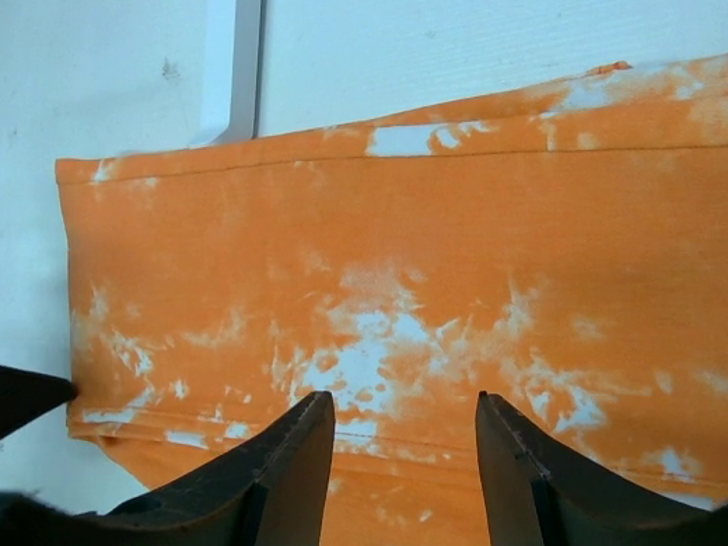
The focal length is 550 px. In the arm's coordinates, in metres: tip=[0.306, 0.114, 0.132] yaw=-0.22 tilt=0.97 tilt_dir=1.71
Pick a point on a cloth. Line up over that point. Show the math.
Cloth: at (611, 248)
Spot straight below the gripper: (516, 379)
Offset right in the image: about 0.041 m
Offset up in the image: about 0.055 m
Image right, in the arm's axes = (cos(yaw), sin(yaw)) = (cos(-0.22), sin(-0.22)) = (0.976, -0.218)
Image up, in the arm's axes = (-sin(yaw), cos(yaw)) = (0.218, 0.976)
Move = offset right * image right + offset up * image up = 0.041 * (0.976, -0.218) + 0.055 * (0.218, 0.976) = (0.052, 0.045) m
Goal = tip + move = (0.306, 0.114) + (0.052, 0.045) = (0.358, 0.159) m
Distance to move = sqrt(0.052^2 + 0.045^2) = 0.069 m
Lined up to begin with (within 0.02 m)? 0.069 >= 0.02, so no
